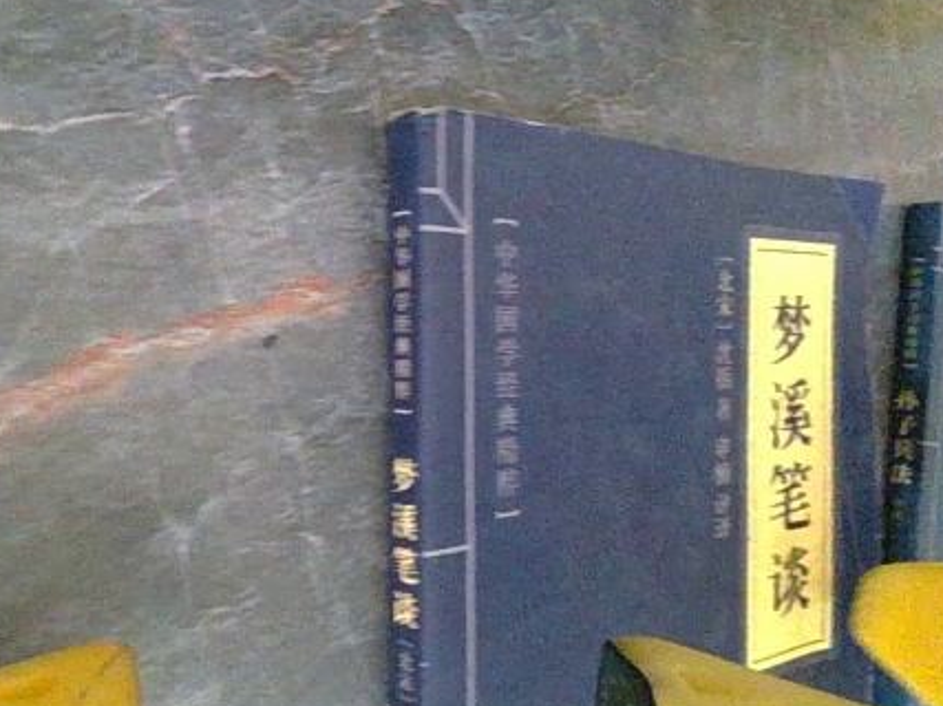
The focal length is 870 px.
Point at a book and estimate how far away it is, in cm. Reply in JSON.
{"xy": [637, 442], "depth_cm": 15.9}
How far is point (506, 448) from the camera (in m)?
0.14
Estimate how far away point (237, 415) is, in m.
0.12
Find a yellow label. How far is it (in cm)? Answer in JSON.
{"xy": [789, 270], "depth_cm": 18.5}
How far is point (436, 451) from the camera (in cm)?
13.3
